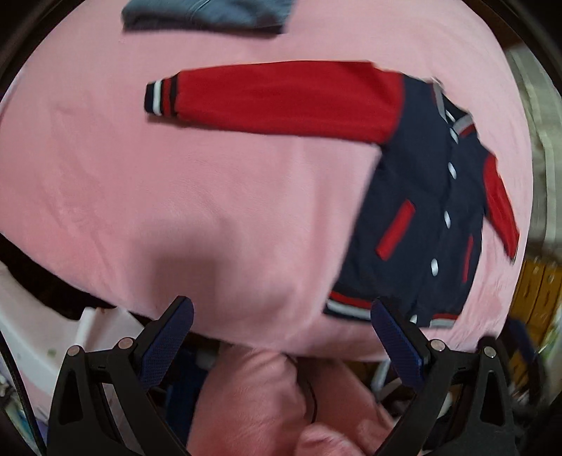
Estimate, in the real 3D scene, the distance from the surface at 203,301 to the surface at 131,172.
17.7 centimetres
does the surface at 355,199 exceed 15 centimetres in distance from the camera
Yes or no?
Yes
Report the depth value at the surface at 131,172.
20.3 centimetres
Camera-to-surface at 203,301 range?
23.6 centimetres
the depth at the surface at 428,160?
24.4 centimetres
